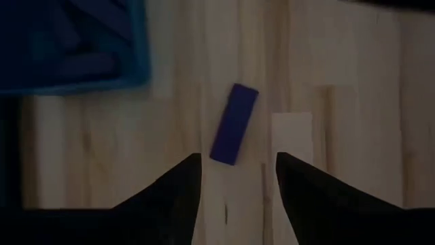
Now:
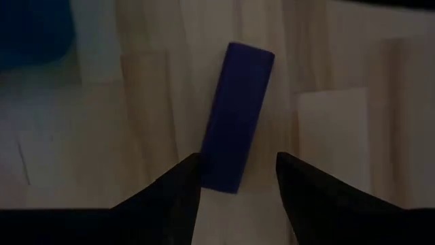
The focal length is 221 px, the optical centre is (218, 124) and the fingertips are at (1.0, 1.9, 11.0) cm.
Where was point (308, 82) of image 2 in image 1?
[278, 107]
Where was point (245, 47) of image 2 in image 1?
[242, 88]
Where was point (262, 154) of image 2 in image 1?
[249, 145]
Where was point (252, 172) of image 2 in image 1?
[243, 154]
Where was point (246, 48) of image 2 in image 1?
[243, 88]
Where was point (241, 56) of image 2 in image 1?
[241, 91]
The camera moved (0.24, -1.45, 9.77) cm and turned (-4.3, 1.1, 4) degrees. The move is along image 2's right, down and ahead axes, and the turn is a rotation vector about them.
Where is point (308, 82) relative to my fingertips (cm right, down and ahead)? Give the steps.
Match in image 1: (278, 107)
Lens distortion: small
With the camera's turn undone = (278, 107) rotated by (4.3, -1.1, -4) degrees = (272, 86)
Disparity in x = 272 - 308 = -36 px
Pixels from centre = 272 - 218 = 54 px
Depth = (focal length · move right - pixels from centre · move ahead) / disparity = (221 · 0.24 - 54 · 9.77) / (-36) = (53.04 - 527.58) / (-36) = -474.54 / (-36) = 13.2 cm
Right of the camera = (x - centre x) · depth / focal length = (308 - 218) · 13.2 / 221 = 5.4 cm
Down from the camera = (y - centre y) · depth / focal length = (82 - 124) · 13.2 / 221 = -2.5 cm
Offset = (right, down, depth) - fingertips = (5.4, -2.5, 13.2) - (1.0, 1.9, 11.0) = (4.4, -4.4, 2.2) cm
Would the fingertips close on that exact spot? no
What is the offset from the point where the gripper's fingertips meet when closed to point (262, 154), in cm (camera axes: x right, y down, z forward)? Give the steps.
Match in image 1: (249, 145)
Lens distortion: small
With the camera's turn undone = (249, 145) rotated by (4.3, -1.1, -4) degrees = (245, 126)
Disparity in y = 126 - 154 = -28 px
Pixels from centre = 126 - 124 = 2 px
Depth = (focal length · move down - pixels from centre · move ahead) / disparity = (221 · (-1.45) - 2 · 9.77) / (-28) = (-320.45 - 19.54) / (-28) = -339.99 / (-28) = 12.1 cm
Right of the camera = (x - centre x) · depth / focal length = (262 - 218) · 12.1 / 221 = 2.4 cm
Down from the camera = (y - centre y) · depth / focal length = (154 - 124) · 12.1 / 221 = 1.6 cm
Offset = (right, down, depth) - fingertips = (2.4, 1.6, 12.1) - (1.0, 1.9, 11.0) = (1.4, -0.3, 1.1) cm
Would the fingertips close on that exact spot? maybe
